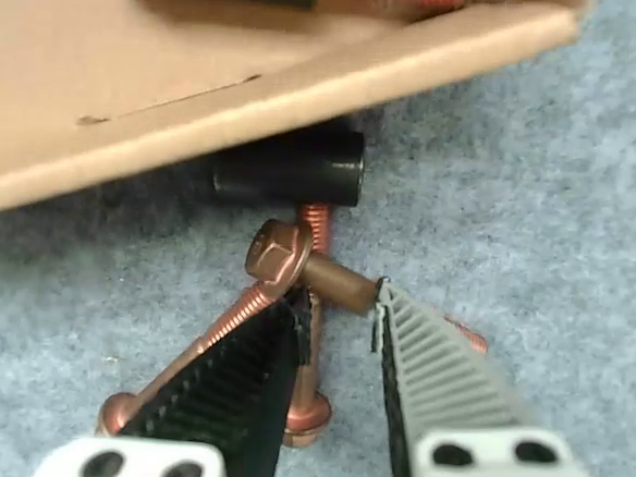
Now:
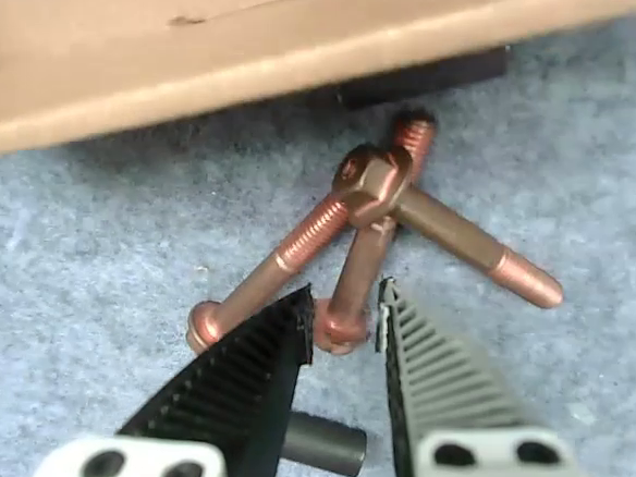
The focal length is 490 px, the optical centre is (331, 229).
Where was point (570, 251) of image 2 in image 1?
[463, 317]
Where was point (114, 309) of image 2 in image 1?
[20, 413]
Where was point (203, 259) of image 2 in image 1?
[113, 349]
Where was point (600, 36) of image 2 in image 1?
[449, 122]
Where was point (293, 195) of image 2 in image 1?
[199, 277]
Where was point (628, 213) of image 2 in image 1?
[507, 277]
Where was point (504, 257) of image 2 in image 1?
hidden
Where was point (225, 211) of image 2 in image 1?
[134, 297]
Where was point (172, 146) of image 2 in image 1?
[80, 234]
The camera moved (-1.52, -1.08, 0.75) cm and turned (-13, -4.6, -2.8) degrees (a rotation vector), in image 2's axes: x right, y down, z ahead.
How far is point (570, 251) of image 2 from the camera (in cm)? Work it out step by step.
Match in image 1: (463, 317)
Lens distortion: small
Without the rotation = (463, 317) rotated by (13, 4.6, 2.8) degrees = (502, 213)
Shift in x = 502 - 570 = -68 px
Pixels from centre = 502 - 331 = 171 px
Depth = (focal length * move right - pixels from centre * move ahead) / shift = (490 * (-1.52) - 171 * 0.75) / (-68) = (-744.8 - 128.25) / (-68) = -873.05 / (-68) = 12.8 cm
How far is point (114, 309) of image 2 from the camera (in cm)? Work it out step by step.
Match in image 1: (20, 413)
Lens distortion: small
Without the rotation = (20, 413) rotated by (13, 4.6, 2.8) degrees = (82, 276)
Shift in y = 276 - 309 = -33 px
Pixels from centre = 276 - 229 = 47 px
Depth = (focal length * move down - pixels from centre * move ahead) / shift = (490 * (-1.08) - 47 * 0.75) / (-33) = (-529.2 - 35.25) / (-33) = -564.45 / (-33) = 17.1 cm
